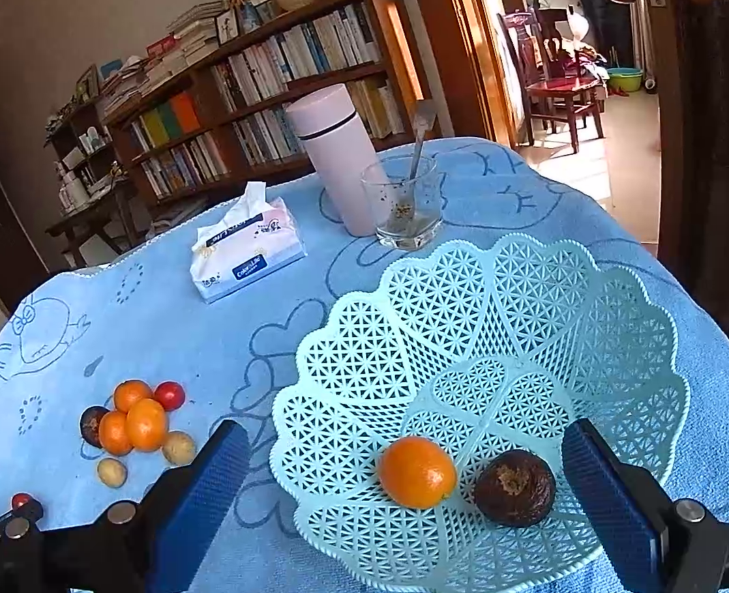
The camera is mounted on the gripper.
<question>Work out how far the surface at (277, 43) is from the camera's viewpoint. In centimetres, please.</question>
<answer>126.8cm</answer>
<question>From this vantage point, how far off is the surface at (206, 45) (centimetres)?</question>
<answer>129.9cm</answer>
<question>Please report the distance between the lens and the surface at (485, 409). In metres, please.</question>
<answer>0.234m</answer>
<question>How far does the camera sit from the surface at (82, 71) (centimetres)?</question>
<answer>188.5cm</answer>
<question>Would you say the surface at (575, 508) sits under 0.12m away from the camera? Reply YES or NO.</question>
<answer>NO</answer>
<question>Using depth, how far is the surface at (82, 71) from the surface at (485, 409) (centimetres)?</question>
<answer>288.0cm</answer>
